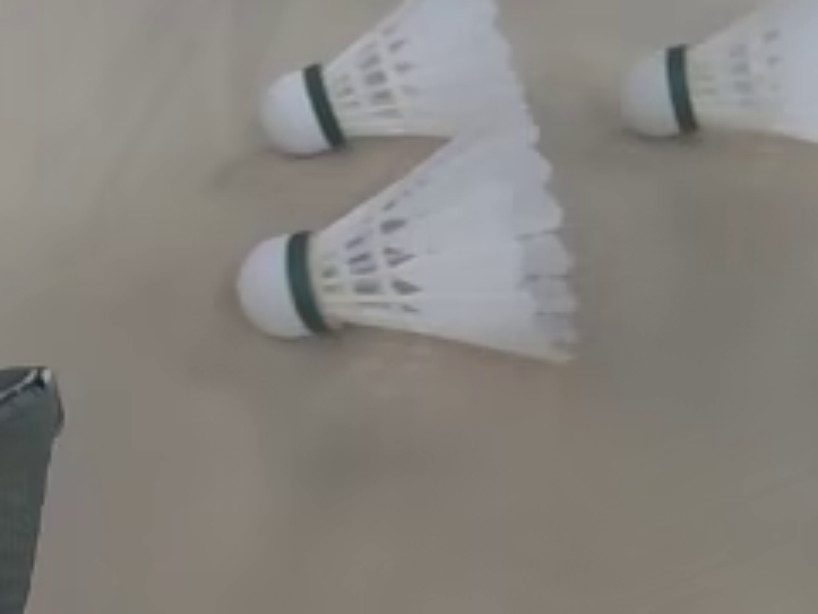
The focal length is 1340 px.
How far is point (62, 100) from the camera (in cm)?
45.2
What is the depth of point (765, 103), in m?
0.387
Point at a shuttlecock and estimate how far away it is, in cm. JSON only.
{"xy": [429, 72], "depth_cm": 39.3}
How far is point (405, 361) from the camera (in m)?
0.326
